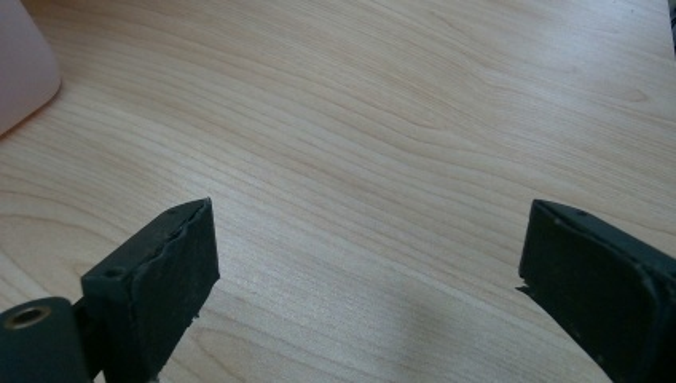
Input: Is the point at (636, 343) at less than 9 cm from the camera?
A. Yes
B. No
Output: A
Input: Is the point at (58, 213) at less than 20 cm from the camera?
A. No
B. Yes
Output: B
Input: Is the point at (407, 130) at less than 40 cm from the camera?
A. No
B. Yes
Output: B
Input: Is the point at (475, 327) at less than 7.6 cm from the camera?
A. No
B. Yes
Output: A
